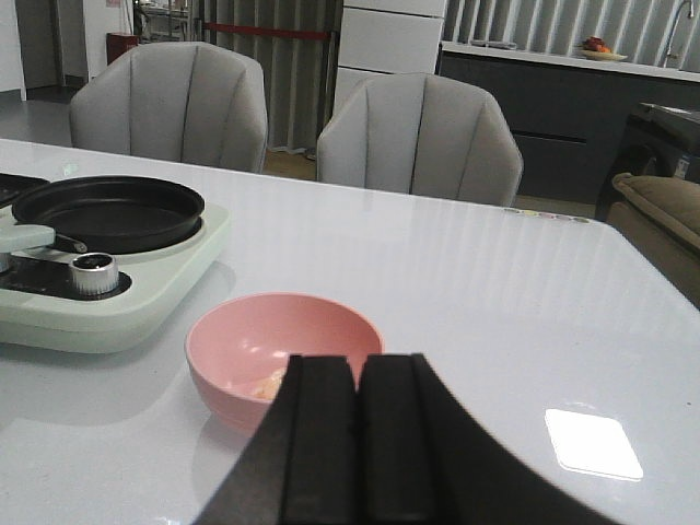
(1) Report the point-to-point distance between the pink bowl at <264, 340> and the surface at <462, 186>.
[a] 98.5 inches
[b] 61.6 inches
[c] 38.5 inches
[d] 157.4 inches
Solution: c
(2) Range to the pink bowl at <264, 340>?
[a] 8.9 inches
[b] 16.2 inches
Solution: b
(3) How far is the surface at <71, 268> from where the picture was taken?
[a] 15.2 inches
[b] 32.0 inches
Solution: a
(4) From the camera, how far is the surface at <462, 186>?
[a] 76.8 inches
[b] 51.2 inches
Solution: b
(5) How far do you reckon the surface at <71, 268> is from the surface at <464, 175>?
[a] 41.3 inches
[b] 73.6 inches
Solution: a
(6) Which is nearest the camera out of the surface at <103, 347> and the surface at <681, 404>?
[a] the surface at <681, 404>
[b] the surface at <103, 347>
Solution: b
(7) I want to know how far the surface at <464, 175> is from the camera.
[a] 51.1 inches
[b] 25.3 inches
Solution: a
